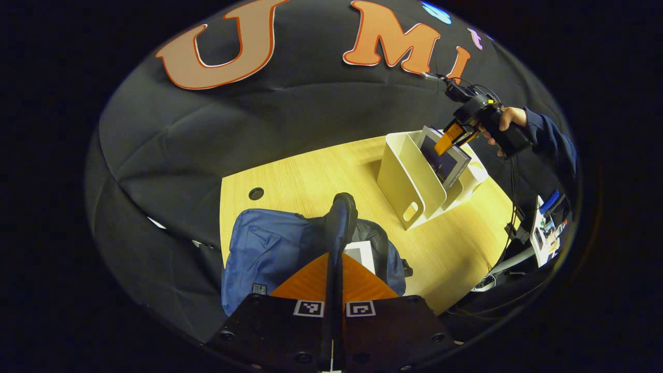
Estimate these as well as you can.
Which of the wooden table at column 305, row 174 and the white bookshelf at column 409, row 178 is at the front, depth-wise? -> Going with the white bookshelf.
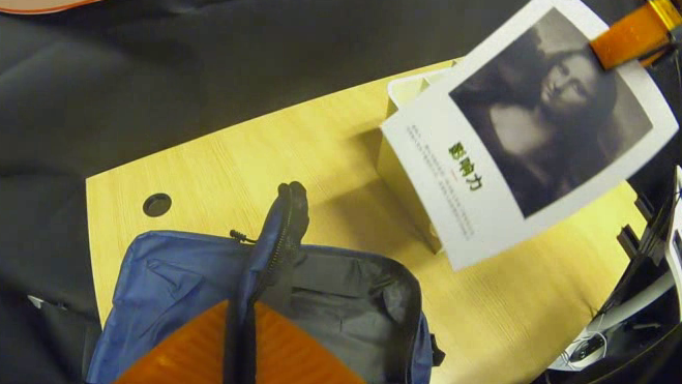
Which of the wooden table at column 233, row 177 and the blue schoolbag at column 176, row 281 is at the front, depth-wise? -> Going with the blue schoolbag.
